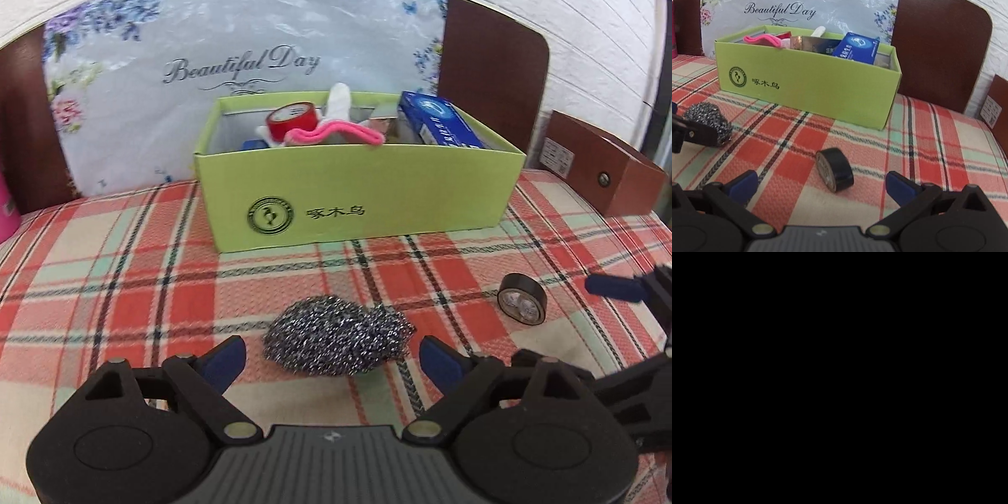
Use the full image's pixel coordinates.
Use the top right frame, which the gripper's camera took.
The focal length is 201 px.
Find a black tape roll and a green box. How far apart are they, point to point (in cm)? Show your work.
Black tape roll: pixel (835, 173), depth ≈ 17.5 cm
Green box: pixel (806, 89), depth ≈ 26.8 cm
Gap across the image ≈ 9.6 cm
Depth gap = 26.8 − 17.5 = 9.3 cm
Straight-line distance = √(gap across the image² + depth gap²) = √(9.6² + 9.3²) = 13.4 cm
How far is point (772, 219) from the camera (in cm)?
15.1
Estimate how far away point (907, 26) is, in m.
0.327
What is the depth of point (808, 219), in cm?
15.8
